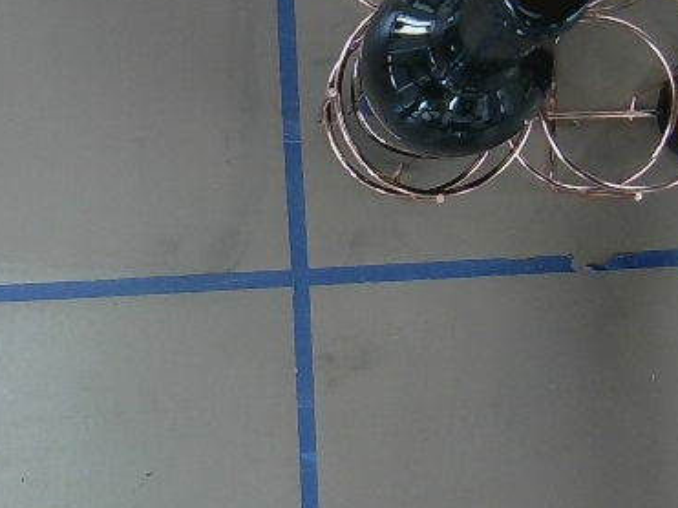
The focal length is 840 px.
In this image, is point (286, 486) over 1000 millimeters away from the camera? no
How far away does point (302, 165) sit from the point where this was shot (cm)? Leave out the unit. 47.3
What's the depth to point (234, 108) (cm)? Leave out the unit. 46.8
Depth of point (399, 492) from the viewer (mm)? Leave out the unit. 490
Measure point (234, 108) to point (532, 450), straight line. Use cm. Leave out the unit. 25.8
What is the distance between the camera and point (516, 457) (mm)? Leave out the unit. 493
